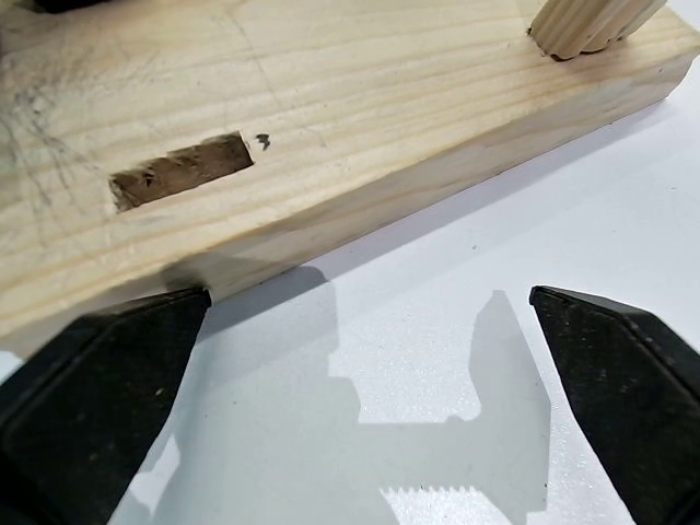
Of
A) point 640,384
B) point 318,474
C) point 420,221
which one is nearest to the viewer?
point 640,384

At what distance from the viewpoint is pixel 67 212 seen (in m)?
0.082

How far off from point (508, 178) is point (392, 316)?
7.9 centimetres

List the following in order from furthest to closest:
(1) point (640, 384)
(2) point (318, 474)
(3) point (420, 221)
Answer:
(3) point (420, 221) > (2) point (318, 474) > (1) point (640, 384)

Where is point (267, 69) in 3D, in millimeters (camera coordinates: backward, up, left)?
(-104, 65, 30)

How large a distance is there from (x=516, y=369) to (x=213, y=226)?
0.330 ft

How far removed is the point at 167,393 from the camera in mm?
75

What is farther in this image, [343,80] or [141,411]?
[343,80]

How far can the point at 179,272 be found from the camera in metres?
0.086

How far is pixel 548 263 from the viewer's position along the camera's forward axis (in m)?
0.124

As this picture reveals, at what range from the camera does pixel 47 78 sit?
0.095m

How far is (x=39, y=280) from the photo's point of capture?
0.252ft

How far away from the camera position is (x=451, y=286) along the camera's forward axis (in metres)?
0.119

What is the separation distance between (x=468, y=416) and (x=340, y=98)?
106mm

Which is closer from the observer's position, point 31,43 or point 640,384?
point 640,384

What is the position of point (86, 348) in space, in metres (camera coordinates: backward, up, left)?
(-0.057, -0.012, 0.047)

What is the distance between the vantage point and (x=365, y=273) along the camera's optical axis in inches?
4.67

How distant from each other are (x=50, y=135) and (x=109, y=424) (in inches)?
3.18

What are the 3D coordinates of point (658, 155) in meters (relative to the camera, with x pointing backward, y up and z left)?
(-0.148, 0.055, -0.133)

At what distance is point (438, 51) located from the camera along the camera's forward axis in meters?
0.116

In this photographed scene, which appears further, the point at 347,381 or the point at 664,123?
the point at 664,123

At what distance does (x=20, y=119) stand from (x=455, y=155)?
12.6 centimetres

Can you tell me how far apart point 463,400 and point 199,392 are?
0.266ft
